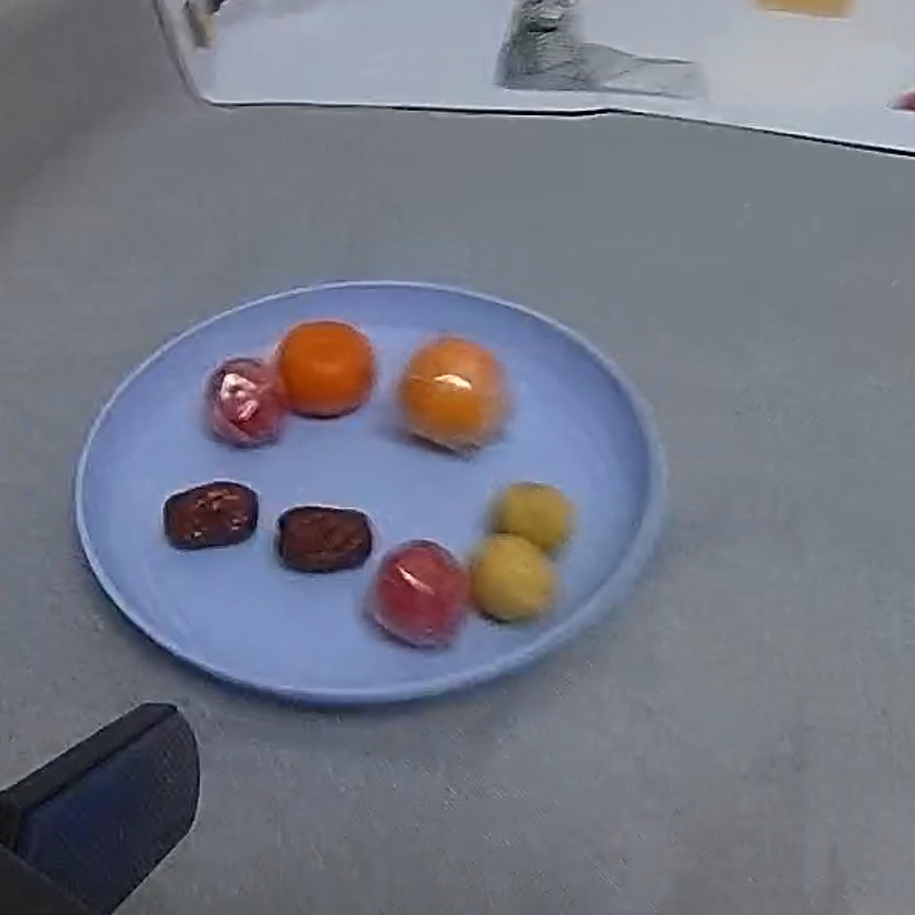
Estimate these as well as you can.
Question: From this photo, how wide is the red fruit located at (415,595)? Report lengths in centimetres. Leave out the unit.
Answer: 3.0

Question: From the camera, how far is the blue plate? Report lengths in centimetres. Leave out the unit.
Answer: 35.2

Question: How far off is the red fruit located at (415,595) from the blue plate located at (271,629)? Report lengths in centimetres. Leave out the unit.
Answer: 5.0

